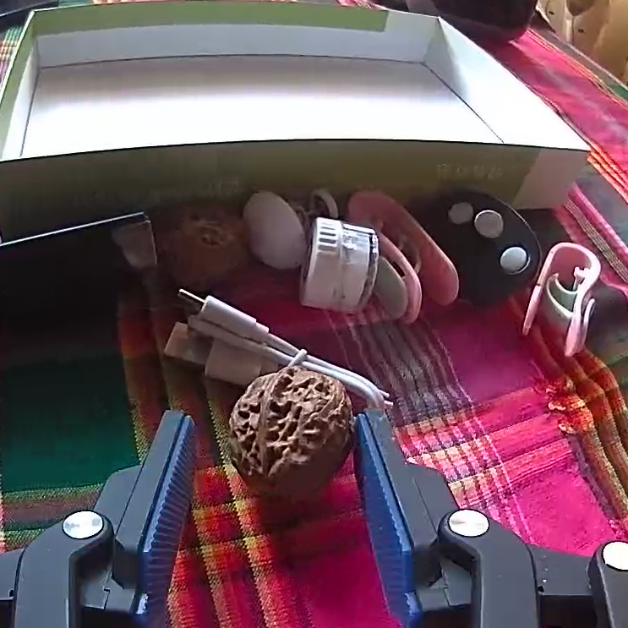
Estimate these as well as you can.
Sliding the pink clip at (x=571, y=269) straight sideways out of the frame, which way is the shorter trip, right or left?
A: left B: right
B

Where would you grab the round button at (x=516, y=257), its right or left side, to pull it out toward the nearest side edge of the image?
A: right B: left
A

Before grasping, the arm should get the pink clip into the image centre. Should the camera yaw left or right?
A: left B: right
B

If the arms must not cross, with one working from the image's left and the other from its right, which object goes to the right arm, the brown wrinkled walnut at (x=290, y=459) or the round button at (x=516, y=257)?
A: the round button B: the brown wrinkled walnut
A

